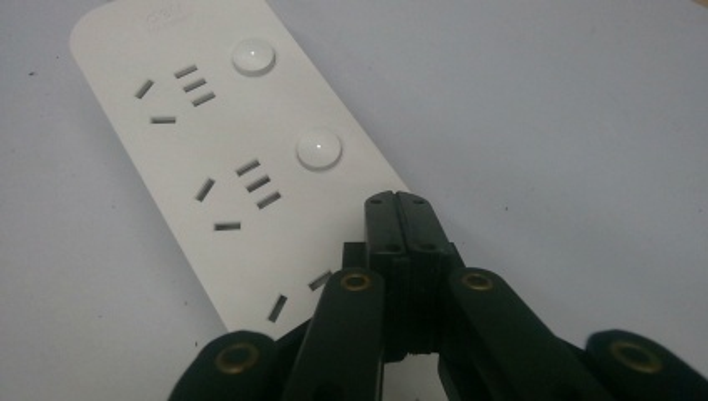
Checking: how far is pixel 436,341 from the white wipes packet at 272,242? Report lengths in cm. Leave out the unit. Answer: no white wipes packet in this image
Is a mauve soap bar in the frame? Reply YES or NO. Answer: NO
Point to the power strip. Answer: 217,141
